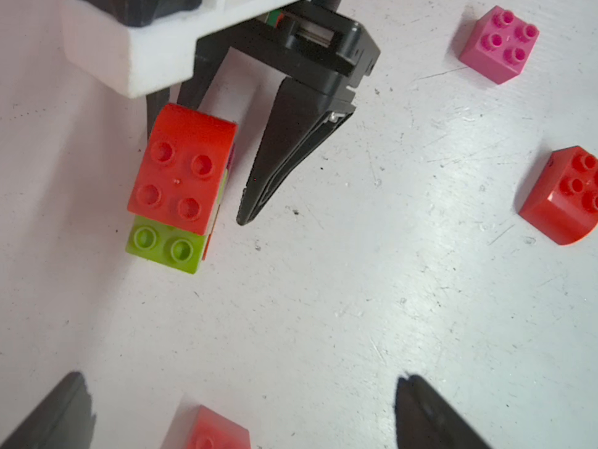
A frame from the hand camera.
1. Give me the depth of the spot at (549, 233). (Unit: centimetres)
I'd estimate 28.6 centimetres.
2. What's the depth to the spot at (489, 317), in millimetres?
The camera is 282 millimetres from the spot at (489, 317).
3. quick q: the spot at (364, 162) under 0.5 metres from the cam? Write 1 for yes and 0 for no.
1
